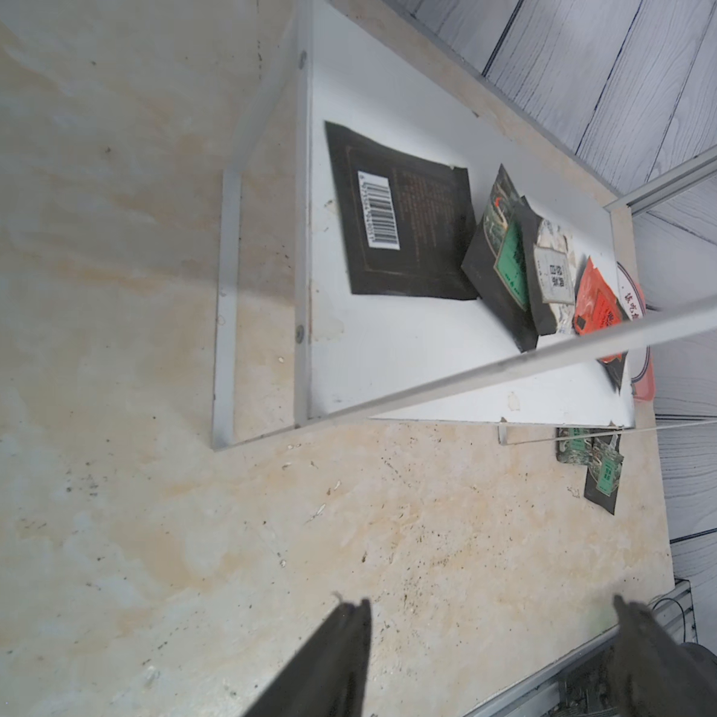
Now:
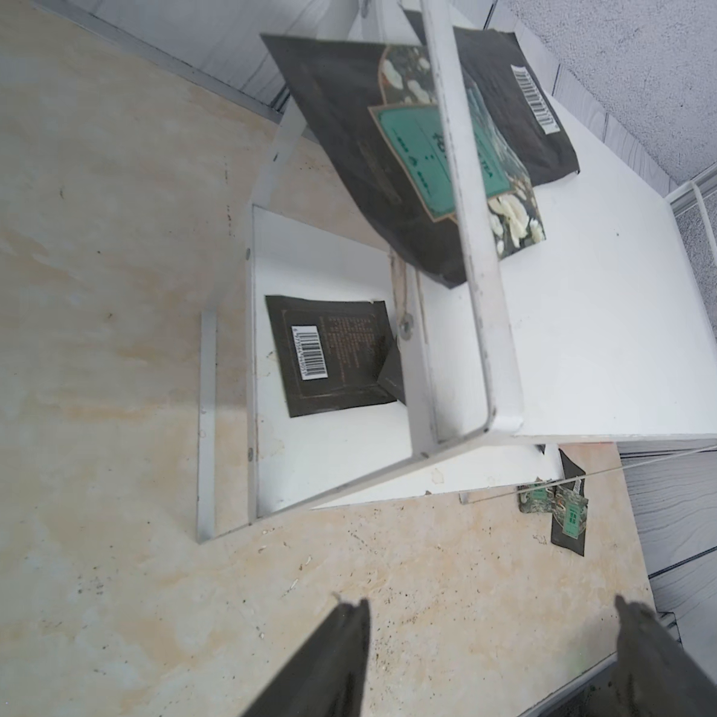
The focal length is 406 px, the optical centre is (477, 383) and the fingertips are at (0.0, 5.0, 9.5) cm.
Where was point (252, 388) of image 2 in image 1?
[305, 245]
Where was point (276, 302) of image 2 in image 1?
[338, 133]
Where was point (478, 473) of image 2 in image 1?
[551, 402]
